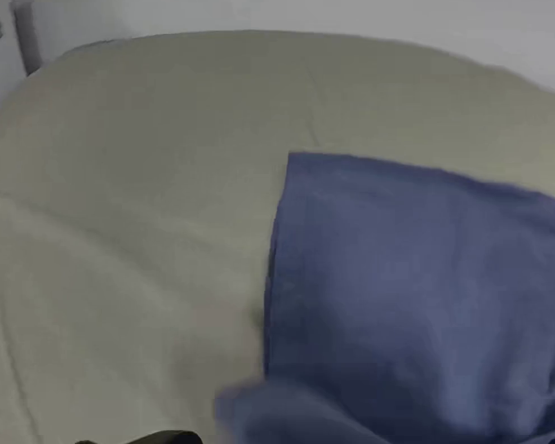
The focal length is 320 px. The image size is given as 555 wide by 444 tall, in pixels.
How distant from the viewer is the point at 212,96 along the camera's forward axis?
421 millimetres

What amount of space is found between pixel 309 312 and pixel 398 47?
72.7cm

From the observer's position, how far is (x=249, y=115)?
0.374 meters

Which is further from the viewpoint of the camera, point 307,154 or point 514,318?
point 307,154

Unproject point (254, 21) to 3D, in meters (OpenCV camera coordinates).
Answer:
(-0.099, -0.542, 0.787)

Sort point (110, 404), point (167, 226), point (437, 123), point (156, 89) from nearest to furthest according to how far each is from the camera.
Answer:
point (110, 404), point (167, 226), point (437, 123), point (156, 89)

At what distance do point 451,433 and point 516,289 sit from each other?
5.10 inches

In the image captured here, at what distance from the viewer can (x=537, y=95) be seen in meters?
0.583

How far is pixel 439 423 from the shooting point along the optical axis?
0.138 m

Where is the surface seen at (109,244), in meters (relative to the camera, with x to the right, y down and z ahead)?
(-0.137, 0.011, 0.243)

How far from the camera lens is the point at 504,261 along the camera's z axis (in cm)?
21.3

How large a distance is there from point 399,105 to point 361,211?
0.791ft

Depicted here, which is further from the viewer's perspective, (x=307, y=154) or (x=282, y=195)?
(x=307, y=154)

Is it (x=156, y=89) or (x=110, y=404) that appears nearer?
(x=110, y=404)

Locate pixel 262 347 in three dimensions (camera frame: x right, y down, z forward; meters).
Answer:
(-0.011, 0.073, 0.180)

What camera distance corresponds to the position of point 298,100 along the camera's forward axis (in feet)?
1.335

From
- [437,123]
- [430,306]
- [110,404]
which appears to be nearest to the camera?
[110,404]

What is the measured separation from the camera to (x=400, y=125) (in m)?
0.365

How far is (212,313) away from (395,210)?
16.3 cm

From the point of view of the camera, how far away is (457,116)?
40.5 centimetres

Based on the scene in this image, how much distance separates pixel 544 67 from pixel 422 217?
89.3 cm

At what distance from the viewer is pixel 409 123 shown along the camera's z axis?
37.3cm

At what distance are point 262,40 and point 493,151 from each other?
1.804 feet
